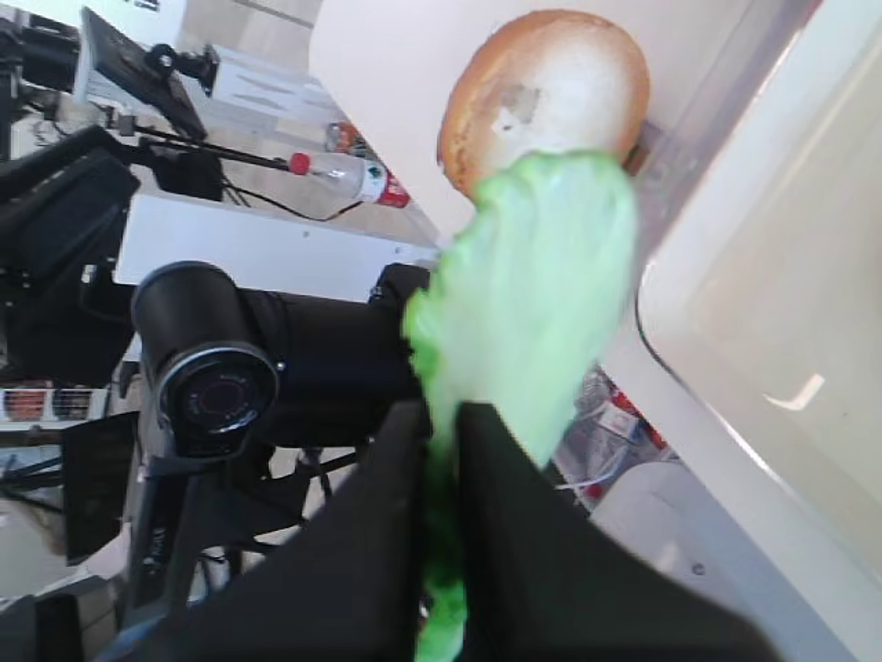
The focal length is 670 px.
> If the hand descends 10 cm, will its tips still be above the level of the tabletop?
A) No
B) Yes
B) Yes
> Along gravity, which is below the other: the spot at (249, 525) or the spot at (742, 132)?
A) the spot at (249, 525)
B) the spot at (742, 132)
B) the spot at (742, 132)
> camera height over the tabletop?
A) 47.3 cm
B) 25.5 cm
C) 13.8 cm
B) 25.5 cm
